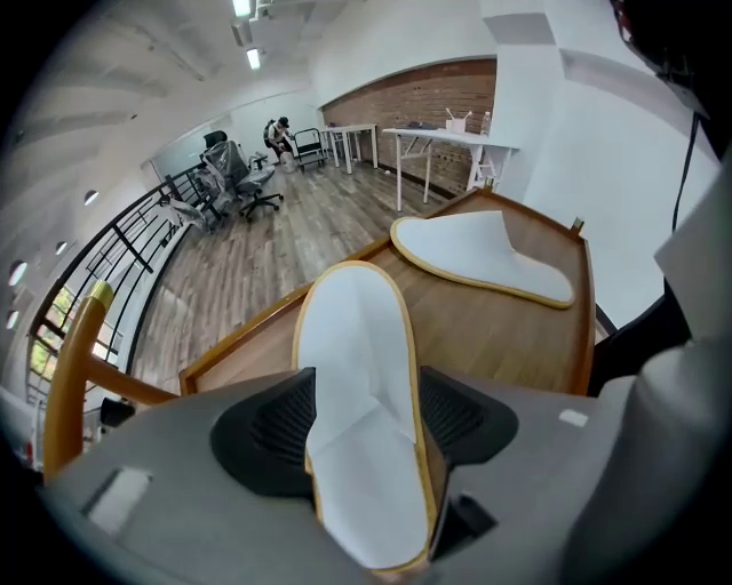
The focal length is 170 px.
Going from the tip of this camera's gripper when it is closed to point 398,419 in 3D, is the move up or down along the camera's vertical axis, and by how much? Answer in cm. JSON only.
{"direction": "down", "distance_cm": 4.8}

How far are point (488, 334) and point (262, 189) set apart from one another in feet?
12.93

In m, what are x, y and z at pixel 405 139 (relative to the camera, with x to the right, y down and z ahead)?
(0.512, -1.994, 1.902)

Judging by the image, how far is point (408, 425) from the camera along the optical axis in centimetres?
11.1

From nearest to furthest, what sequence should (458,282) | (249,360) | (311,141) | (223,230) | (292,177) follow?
(249,360) < (458,282) < (223,230) < (292,177) < (311,141)

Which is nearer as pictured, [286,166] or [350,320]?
[350,320]

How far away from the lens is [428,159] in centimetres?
139.0

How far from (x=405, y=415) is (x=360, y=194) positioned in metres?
2.29

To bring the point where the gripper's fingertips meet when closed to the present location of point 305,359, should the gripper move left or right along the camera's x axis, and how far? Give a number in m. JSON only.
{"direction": "left", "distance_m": 0.063}

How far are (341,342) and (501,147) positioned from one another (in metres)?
1.42

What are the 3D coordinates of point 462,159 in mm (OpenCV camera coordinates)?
(938, -1260, 1352)

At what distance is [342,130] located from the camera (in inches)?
85.69

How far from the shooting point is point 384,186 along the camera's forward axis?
2153 millimetres

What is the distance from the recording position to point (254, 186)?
63.59 inches

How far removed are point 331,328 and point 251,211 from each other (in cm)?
249.4

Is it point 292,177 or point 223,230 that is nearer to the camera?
point 223,230

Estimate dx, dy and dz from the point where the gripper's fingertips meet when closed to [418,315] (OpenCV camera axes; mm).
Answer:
(43, -24, 58)

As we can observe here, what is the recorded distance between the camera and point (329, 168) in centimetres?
310.2

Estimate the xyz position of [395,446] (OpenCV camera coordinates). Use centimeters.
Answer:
(1.9, 11.2, 9.5)

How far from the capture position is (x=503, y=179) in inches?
37.16

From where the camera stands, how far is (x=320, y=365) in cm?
14.1

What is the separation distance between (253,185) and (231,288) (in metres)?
1.27

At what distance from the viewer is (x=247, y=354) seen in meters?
0.15

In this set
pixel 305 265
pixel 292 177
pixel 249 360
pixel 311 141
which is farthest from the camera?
pixel 311 141

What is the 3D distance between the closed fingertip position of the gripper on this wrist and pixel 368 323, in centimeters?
5.3

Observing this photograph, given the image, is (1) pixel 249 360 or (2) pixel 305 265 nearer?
(1) pixel 249 360

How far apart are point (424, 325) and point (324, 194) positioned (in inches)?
96.15
